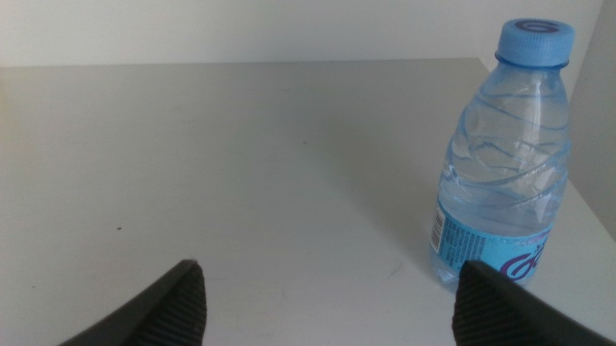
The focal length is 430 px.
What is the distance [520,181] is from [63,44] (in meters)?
0.628

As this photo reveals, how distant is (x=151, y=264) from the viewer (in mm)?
309

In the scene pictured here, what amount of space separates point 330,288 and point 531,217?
0.130 meters

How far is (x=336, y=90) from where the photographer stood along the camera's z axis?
0.540 m

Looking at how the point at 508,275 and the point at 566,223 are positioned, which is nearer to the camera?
the point at 508,275

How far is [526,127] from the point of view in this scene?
209 millimetres

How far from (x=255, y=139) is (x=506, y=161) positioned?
276 mm

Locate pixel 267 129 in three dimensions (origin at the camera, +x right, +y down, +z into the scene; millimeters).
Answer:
(-44, -46, 464)

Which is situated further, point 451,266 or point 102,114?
point 102,114

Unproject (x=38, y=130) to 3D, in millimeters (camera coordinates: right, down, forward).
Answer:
(-288, -45, 467)

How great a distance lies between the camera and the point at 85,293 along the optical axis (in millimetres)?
289

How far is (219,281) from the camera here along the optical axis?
29.6 centimetres

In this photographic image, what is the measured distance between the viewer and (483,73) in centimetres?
57.1

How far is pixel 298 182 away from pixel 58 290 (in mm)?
197

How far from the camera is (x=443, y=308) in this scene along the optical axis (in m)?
0.275

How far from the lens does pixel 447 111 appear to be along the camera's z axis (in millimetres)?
487

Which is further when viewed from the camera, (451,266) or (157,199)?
(157,199)
